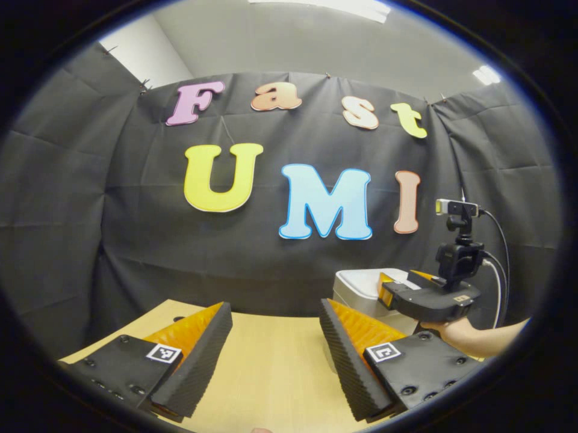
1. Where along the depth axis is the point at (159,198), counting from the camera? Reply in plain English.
It's roughly 68.7cm from the lens.
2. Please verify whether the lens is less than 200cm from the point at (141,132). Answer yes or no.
yes
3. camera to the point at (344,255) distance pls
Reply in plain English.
Somewhere near 70.7cm.
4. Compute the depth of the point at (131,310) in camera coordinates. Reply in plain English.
Roughly 64.0cm.
